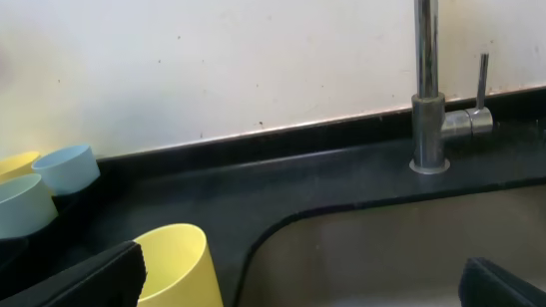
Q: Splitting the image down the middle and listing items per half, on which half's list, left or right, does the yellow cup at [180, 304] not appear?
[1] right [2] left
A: 1
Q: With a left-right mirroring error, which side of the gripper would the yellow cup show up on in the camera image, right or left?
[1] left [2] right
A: 2
